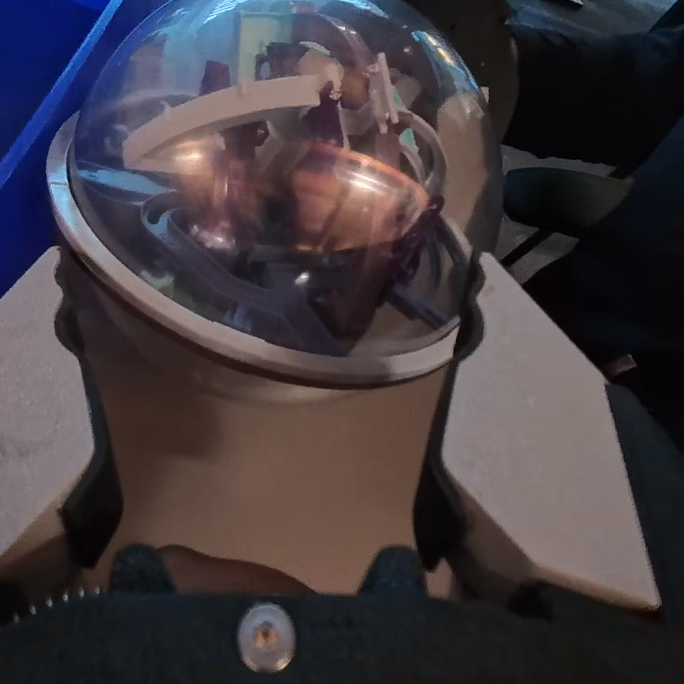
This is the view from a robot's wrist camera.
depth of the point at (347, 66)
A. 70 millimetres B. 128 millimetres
B
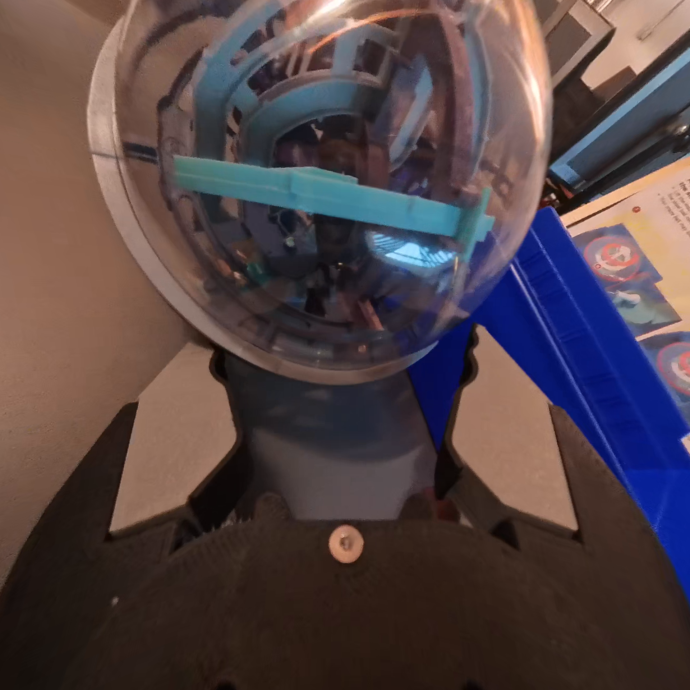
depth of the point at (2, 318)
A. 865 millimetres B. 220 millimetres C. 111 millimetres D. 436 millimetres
C
